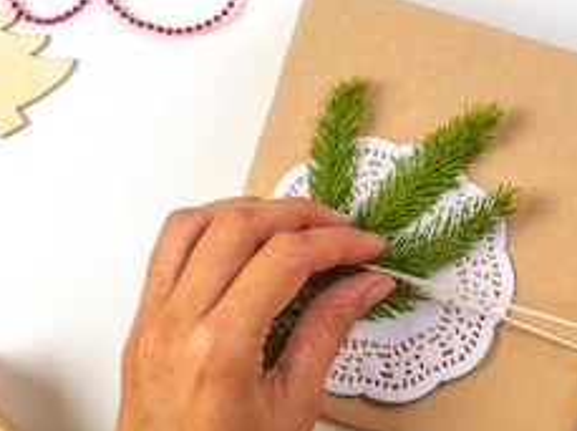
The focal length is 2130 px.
Input: Distance, the kraft paper box lid at column 550, row 230 to the spot at pixel column 391, row 233? Use a full sentence.
Output: A string stretched from the kraft paper box lid at column 550, row 230 to the spot at pixel column 391, row 233 would measure 7.1 cm.
Input: How far is the white paper doily from where the picture was taken? Use a full sentence.
Output: Seen from the camera, the white paper doily lies at a depth of 93.6 cm.
Input: Camera-to-green pine needle at column 399, row 200 range? Use a full sentence.
Output: In camera coordinates, the green pine needle at column 399, row 200 has a depth of 92.9 cm.
Input: In this picture, how far from the camera is the spot at pixel column 391, row 233? Use a full sentence.
Output: Along the camera's viewing axis, the spot at pixel column 391, row 233 is 93.5 cm out.
Input: More than 50 cm between the camera and the kraft paper box lid at column 550, row 230? (yes/no)
Output: yes
Input: How far is the white paper doily at column 429, row 321 from the spot at pixel column 54, row 349? Use a full sentence.
Output: The estimated distance from the spot at pixel column 54, row 349 to the white paper doily at column 429, row 321 is 19.3 cm.
